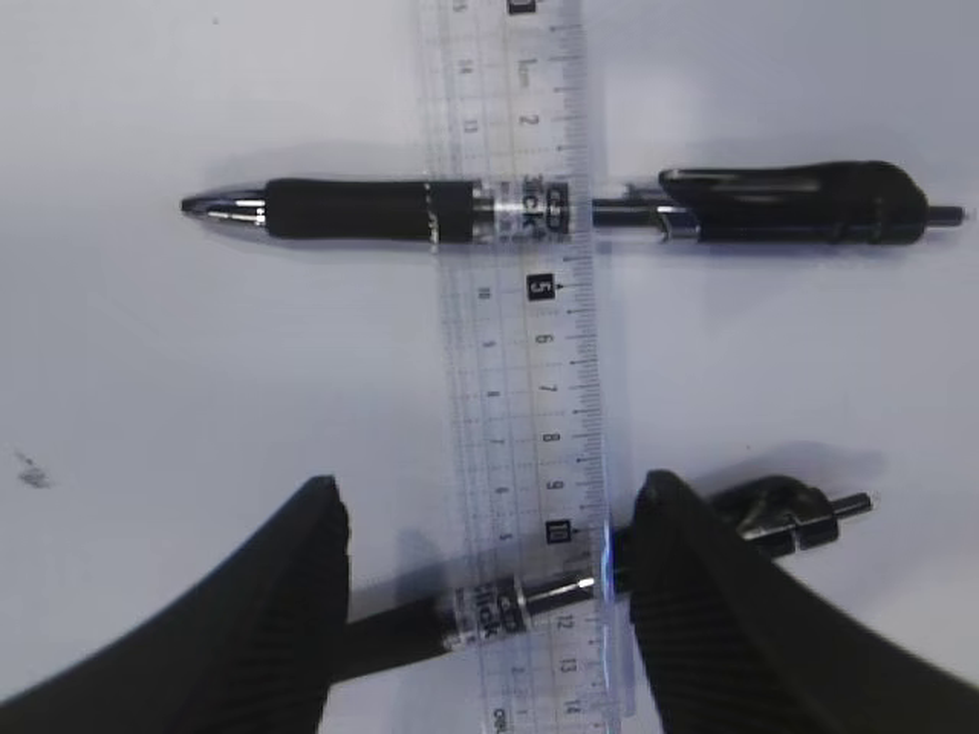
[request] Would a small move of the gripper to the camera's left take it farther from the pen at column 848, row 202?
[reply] yes
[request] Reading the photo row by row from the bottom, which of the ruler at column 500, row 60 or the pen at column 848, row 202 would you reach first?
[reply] the pen
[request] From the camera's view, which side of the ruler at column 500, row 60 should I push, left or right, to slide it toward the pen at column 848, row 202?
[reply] left
